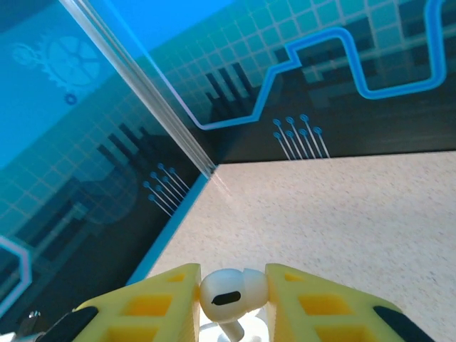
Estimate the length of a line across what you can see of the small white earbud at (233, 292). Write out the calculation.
Real size ~ 1.9 cm
Opposite edges: (214, 322), (249, 268)
Apparent size = sqrt((249 - 214)**2 + (322 - 268)**2) = 64 px
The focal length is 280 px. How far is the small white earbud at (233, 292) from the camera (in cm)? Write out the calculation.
Depth = focal length * real size / apparent size = 280 * 1.9 / 64 = 8.3 cm
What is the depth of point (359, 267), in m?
0.462
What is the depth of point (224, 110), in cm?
74.5
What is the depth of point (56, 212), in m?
0.653
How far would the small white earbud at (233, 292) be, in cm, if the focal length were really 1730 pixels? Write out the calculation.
Depth = focal length * real size / apparent size = 1730 * 1.9 / 64 = 51.4 cm
